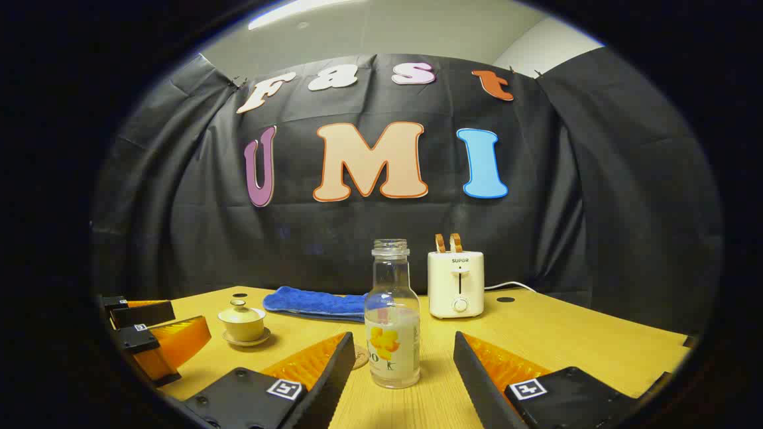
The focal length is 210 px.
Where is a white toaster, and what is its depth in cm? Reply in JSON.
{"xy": [455, 282], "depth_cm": 46.6}
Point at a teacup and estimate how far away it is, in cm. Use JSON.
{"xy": [243, 323], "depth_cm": 24.7}
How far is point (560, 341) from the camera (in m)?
0.28
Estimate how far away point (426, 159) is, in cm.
68.4
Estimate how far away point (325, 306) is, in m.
0.47
